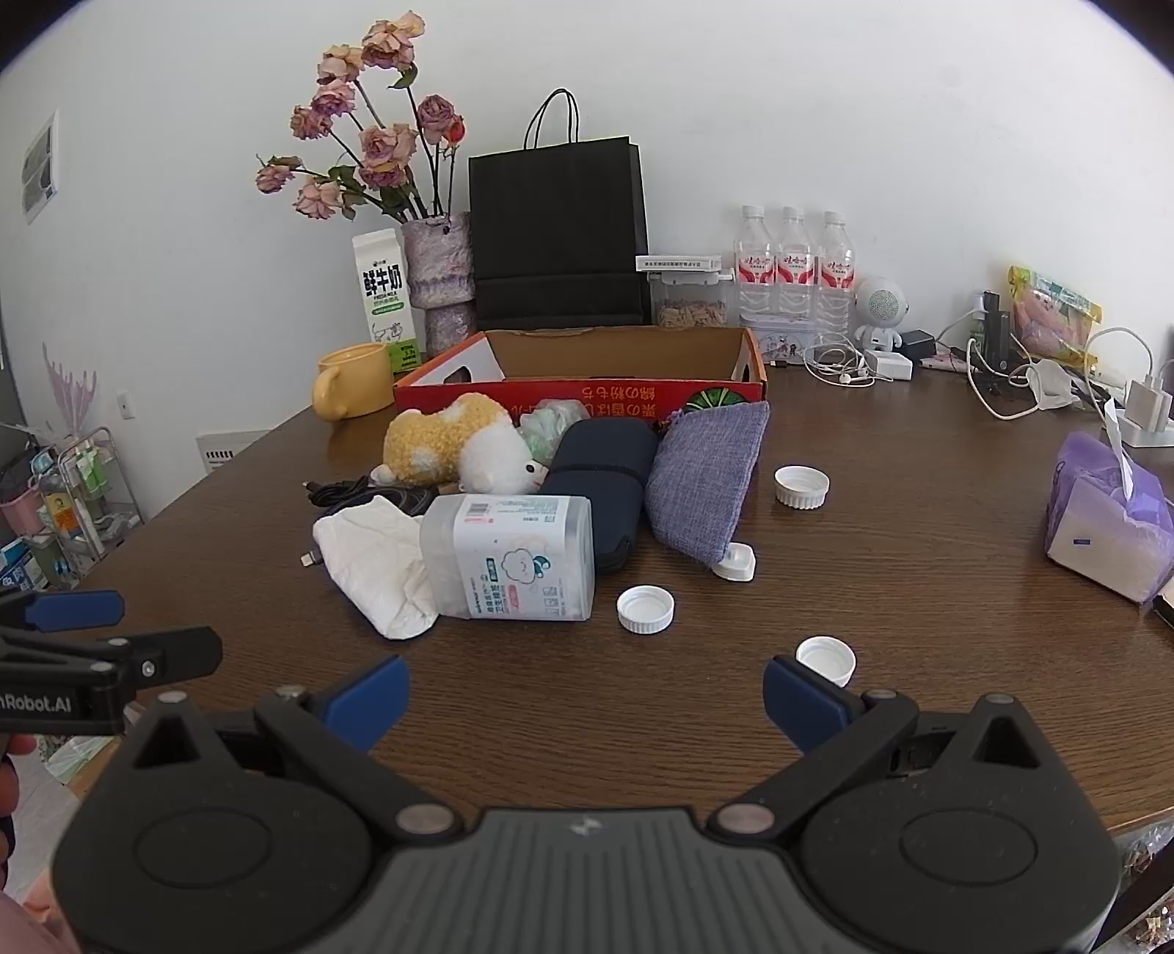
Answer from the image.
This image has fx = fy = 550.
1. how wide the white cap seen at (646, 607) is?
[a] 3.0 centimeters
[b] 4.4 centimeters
[a] 3.0 centimeters
